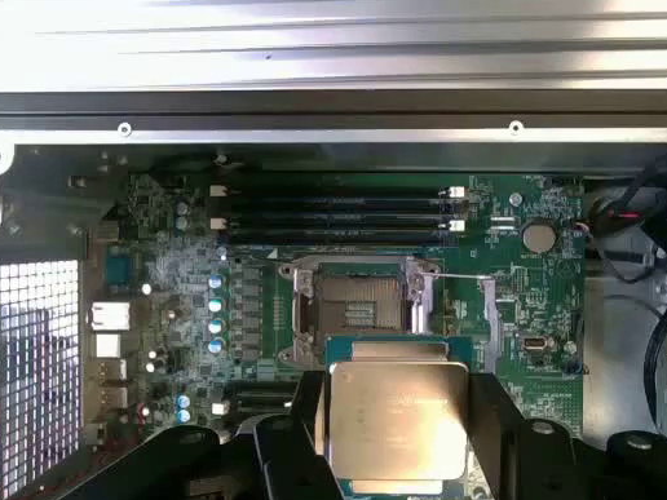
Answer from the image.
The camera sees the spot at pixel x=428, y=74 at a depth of 34.6 cm.
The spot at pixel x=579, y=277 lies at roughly 31.6 cm from the camera.
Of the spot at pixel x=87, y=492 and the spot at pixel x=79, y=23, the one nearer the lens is the spot at pixel x=87, y=492.
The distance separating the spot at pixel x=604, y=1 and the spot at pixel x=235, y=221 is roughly 28.8 cm.
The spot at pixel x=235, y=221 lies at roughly 32.9 cm from the camera.
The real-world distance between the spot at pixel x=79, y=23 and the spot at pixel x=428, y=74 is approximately 25.2 cm.
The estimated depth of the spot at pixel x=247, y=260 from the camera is 33.2 cm.
